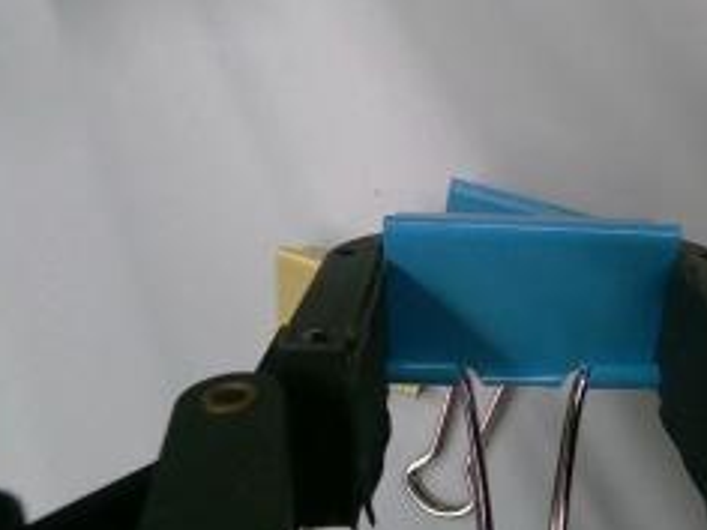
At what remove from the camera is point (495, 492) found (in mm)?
149

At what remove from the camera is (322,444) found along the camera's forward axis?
0.223 feet

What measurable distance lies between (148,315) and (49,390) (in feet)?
0.11

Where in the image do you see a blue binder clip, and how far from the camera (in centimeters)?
(531,297), 7.8 centimeters

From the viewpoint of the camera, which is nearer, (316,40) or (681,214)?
(681,214)

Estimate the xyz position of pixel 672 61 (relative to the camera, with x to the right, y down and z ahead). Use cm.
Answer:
(8.7, -5.6, 16.5)

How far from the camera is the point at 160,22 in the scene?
0.23 metres

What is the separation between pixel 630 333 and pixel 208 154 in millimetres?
154

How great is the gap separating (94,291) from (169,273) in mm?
24

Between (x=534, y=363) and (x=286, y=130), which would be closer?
(x=534, y=363)

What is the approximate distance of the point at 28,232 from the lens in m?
0.22

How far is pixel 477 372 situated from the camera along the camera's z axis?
0.271ft

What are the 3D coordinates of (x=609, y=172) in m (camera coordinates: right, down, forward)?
(0.067, -0.024, 0.162)

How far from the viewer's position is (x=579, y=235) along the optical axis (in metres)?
0.08

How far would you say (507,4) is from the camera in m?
0.19

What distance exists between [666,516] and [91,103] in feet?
0.68

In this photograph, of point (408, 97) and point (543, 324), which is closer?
point (543, 324)

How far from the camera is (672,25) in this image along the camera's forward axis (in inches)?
6.63
